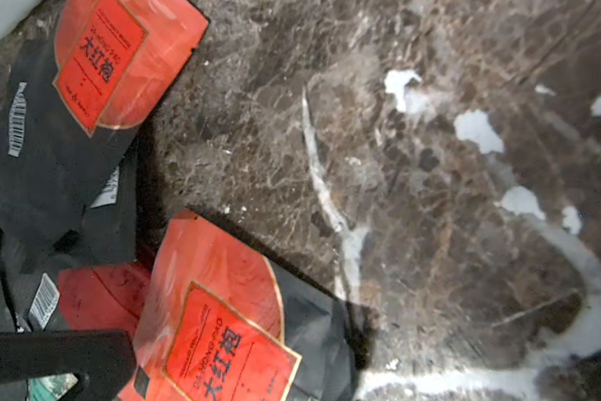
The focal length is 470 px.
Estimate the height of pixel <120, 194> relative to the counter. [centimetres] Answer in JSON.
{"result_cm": 1.5}
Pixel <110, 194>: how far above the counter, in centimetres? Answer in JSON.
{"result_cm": 1.6}
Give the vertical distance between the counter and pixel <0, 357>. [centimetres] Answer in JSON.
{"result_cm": 7.2}
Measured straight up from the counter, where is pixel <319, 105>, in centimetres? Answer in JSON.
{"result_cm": 0.0}
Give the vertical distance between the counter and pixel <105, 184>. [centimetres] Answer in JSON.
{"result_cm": 1.5}
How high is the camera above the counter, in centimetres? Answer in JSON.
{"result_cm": 12.6}
